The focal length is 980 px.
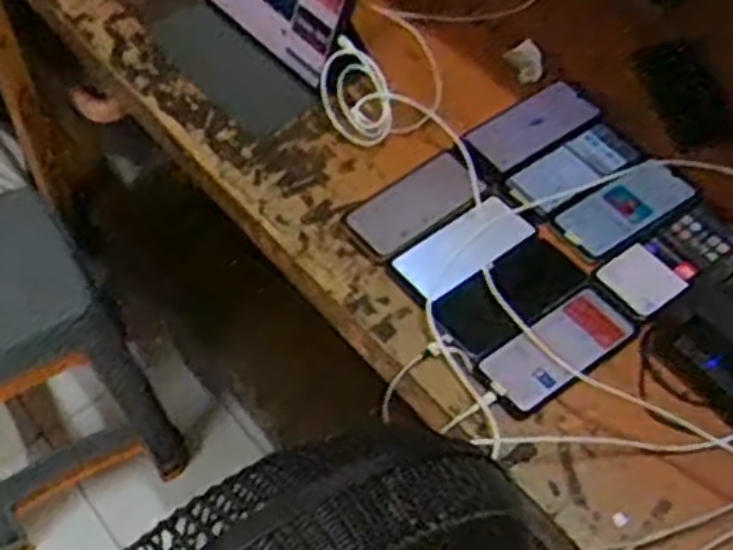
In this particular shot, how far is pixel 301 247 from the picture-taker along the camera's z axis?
1.101 meters

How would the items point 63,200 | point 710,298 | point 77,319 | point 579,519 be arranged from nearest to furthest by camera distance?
point 579,519, point 710,298, point 77,319, point 63,200

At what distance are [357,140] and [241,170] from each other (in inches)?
5.89

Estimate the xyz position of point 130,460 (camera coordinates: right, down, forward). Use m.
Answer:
(-0.446, 0.351, 1.831)

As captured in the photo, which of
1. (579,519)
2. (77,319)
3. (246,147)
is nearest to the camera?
(579,519)

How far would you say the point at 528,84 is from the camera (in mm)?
1262

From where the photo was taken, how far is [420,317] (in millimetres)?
1037

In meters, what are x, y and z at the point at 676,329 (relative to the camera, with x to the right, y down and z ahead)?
(0.321, 0.057, 1.019)

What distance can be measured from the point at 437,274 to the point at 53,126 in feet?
3.266

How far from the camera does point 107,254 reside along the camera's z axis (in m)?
1.992

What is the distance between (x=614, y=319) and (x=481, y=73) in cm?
40.7

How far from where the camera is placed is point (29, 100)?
5.707 ft

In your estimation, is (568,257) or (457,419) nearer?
(457,419)

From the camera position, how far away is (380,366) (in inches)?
42.08

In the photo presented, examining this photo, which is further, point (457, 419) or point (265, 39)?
point (265, 39)

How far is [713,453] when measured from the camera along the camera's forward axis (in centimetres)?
91.8

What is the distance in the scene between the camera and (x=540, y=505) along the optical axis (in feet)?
3.001

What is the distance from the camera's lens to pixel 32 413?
1.897 m

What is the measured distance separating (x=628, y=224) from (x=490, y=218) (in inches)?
6.27

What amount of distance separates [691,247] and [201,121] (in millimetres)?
600

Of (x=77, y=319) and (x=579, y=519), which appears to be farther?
(x=77, y=319)

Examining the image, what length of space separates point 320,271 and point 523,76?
1.361ft

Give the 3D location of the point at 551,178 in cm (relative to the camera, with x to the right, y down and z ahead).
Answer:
(21.9, -11.4, 116.4)
